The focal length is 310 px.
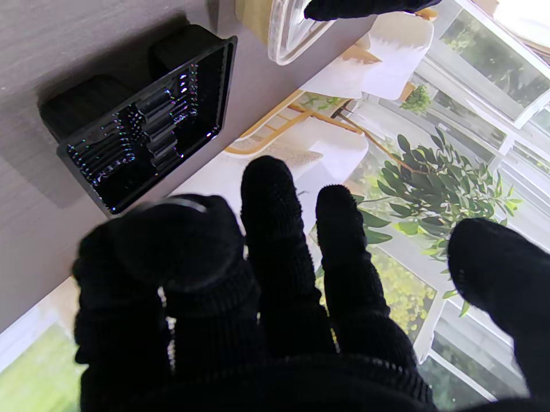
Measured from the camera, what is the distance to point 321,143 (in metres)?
0.558

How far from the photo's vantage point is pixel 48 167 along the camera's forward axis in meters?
0.243

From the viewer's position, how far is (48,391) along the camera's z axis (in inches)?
14.44

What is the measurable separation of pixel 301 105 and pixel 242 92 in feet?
0.591

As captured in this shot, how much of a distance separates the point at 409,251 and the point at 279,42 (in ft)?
1.294

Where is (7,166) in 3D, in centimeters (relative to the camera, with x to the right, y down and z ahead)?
(-17.8, -2.7, 21.1)

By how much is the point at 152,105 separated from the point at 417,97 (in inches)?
24.38

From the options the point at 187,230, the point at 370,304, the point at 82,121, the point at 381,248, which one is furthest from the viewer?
the point at 381,248

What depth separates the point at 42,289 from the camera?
0.381 metres

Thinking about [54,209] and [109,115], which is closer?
[109,115]

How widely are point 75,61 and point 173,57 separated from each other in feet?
0.212

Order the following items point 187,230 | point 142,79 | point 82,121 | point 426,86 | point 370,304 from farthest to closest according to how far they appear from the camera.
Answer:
point 426,86
point 142,79
point 82,121
point 370,304
point 187,230

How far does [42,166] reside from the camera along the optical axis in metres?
0.239

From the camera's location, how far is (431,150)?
0.620 m

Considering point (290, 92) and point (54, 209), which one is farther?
point (290, 92)

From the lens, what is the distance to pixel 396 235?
1.725 feet

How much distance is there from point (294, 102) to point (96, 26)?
1.395 feet

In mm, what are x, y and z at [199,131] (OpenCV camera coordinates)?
(-81, -80, 339)

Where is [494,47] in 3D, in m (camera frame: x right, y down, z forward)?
(0.523, -0.379, 0.722)

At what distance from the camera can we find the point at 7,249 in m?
0.272

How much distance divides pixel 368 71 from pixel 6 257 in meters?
0.671

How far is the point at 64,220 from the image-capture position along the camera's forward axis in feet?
1.022

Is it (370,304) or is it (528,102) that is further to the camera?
(528,102)
